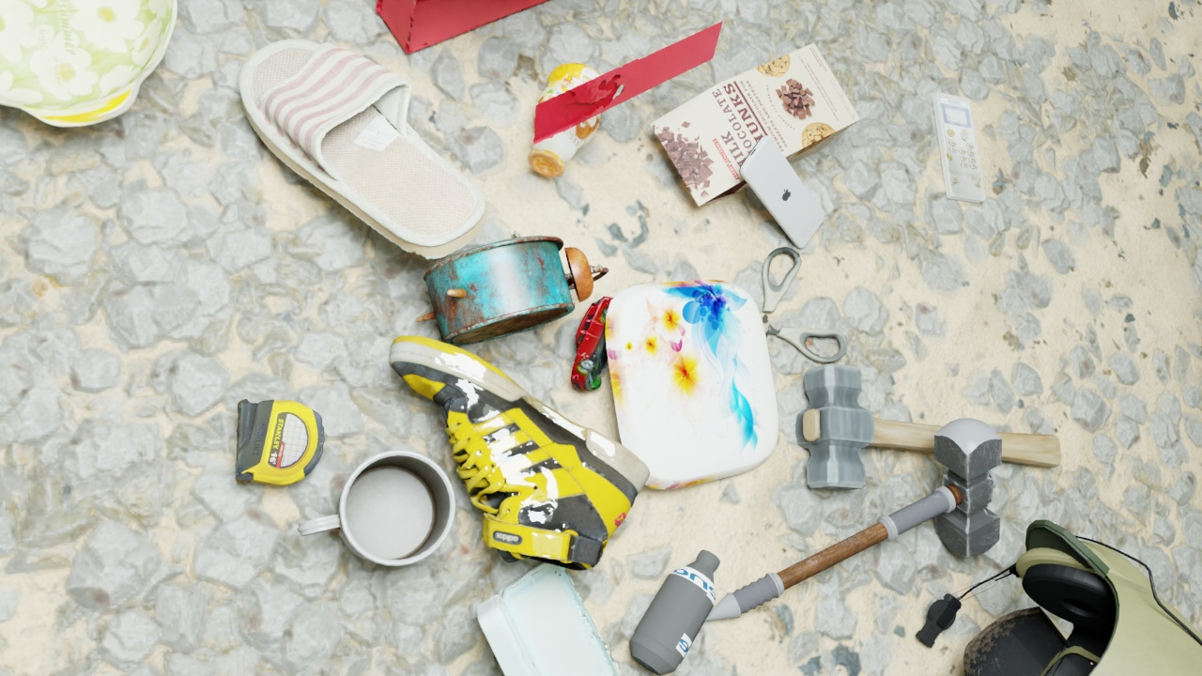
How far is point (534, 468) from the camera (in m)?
0.646
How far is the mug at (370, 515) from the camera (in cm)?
65.8
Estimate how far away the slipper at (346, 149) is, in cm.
70.3
